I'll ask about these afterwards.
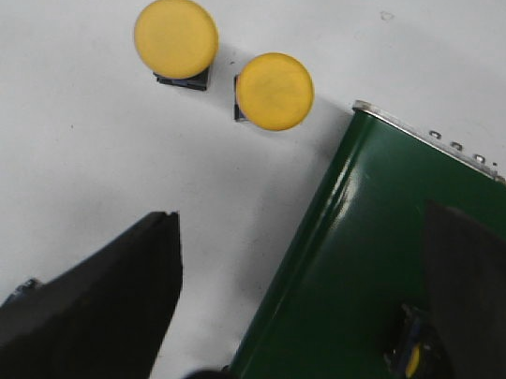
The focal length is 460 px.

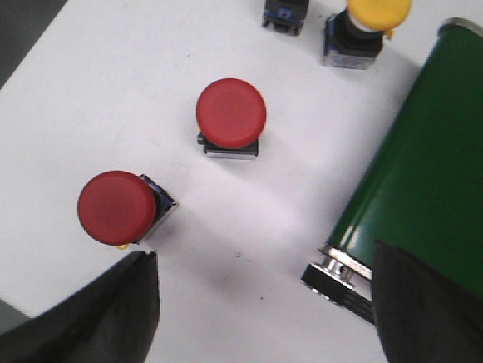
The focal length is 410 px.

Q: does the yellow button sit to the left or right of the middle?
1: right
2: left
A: 1
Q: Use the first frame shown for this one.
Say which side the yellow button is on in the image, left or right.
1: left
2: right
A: 1
